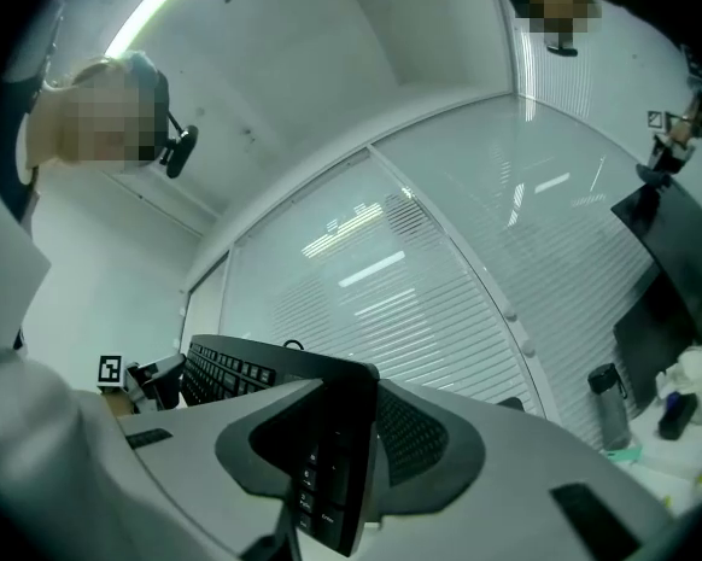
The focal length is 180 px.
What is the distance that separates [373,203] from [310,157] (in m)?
0.930

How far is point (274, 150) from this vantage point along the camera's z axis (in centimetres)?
178.2

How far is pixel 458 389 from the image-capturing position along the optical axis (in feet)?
1.131

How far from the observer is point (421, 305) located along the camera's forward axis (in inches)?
19.04

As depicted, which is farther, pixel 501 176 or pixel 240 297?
pixel 240 297

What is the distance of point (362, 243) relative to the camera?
701 mm

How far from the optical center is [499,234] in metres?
0.441

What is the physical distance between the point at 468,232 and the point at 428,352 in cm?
38.0

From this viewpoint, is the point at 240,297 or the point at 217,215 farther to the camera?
the point at 217,215

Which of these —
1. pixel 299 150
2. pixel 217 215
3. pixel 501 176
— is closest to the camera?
pixel 501 176

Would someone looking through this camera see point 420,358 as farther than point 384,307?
No

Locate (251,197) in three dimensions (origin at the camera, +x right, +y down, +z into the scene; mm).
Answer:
(-983, -828, 1604)

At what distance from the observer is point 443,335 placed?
16.52 inches

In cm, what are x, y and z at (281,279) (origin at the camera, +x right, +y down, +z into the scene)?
(-33.5, -0.7, 85.1)

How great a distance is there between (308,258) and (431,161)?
0.723 metres

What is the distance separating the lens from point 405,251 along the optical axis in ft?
1.928

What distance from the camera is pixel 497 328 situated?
358mm

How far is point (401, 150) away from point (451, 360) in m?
1.016

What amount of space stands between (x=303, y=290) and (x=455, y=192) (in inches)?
27.70

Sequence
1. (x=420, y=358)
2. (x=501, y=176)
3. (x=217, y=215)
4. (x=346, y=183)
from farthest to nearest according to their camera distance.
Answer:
(x=217, y=215), (x=346, y=183), (x=501, y=176), (x=420, y=358)

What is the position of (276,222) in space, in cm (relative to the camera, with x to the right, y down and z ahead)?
(-50.7, -39.8, 117.7)

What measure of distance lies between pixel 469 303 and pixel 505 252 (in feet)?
0.609

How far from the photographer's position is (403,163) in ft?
2.586
